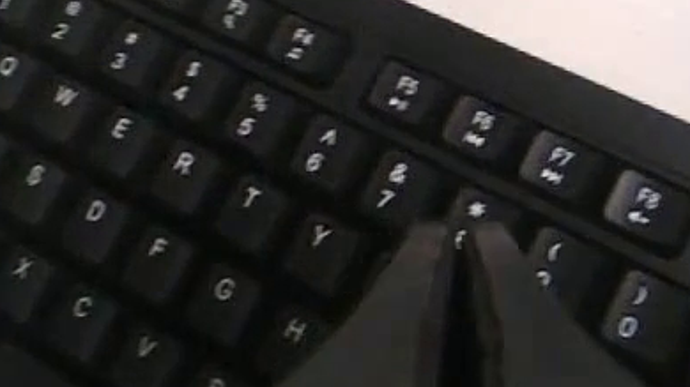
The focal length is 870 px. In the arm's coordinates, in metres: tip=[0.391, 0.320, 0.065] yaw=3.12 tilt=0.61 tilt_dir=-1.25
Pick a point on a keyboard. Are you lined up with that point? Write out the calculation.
Keyboard: at (167, 138)
Going straight down, the gripper lands at: (515, 314)
Error right in the picture ≈ -0.083 m
Error up in the picture ≈ 0.038 m
Picture right, in the arm's axes = (cos(yaw), sin(yaw)) = (cos(3.12), sin(3.12)) = (-1.000, 0.022)
Picture up, in the arm's axes = (-sin(yaw), cos(yaw)) = (-0.022, -1.000)
Move = error right · picture right + error up · picture up = -0.083 · (-1.000, 0.022) + 0.038 · (-0.022, -1.000) = (0.082, -0.040) m
Target = tip + move = (0.391, 0.320) + (0.082, -0.040) = (0.473, 0.280) m
Distance to move = √(0.082² + (-0.040)²) = 0.091 m
Lined up (within 0.02 m)? 0.091 ≥ 0.02, so no
